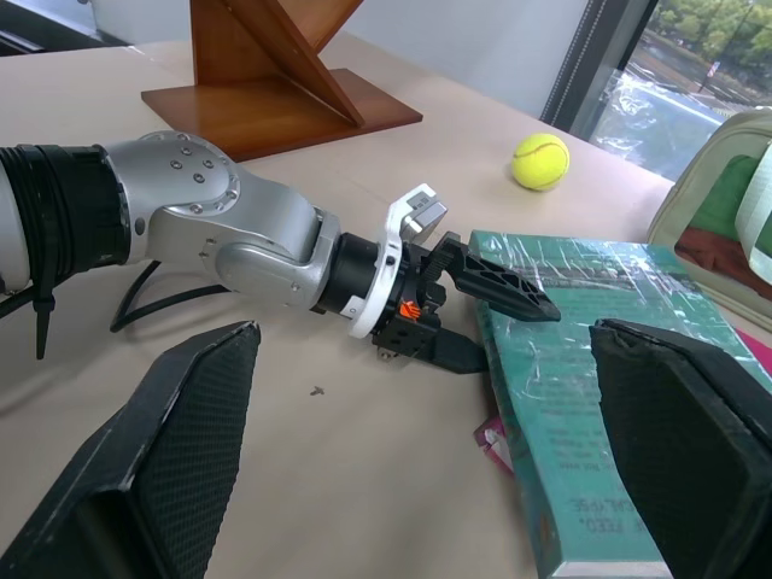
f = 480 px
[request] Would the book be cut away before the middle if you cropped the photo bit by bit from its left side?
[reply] no
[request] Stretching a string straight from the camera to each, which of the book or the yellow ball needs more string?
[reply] the yellow ball
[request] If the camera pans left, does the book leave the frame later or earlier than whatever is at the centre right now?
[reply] earlier
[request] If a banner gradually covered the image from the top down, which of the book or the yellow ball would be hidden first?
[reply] the yellow ball
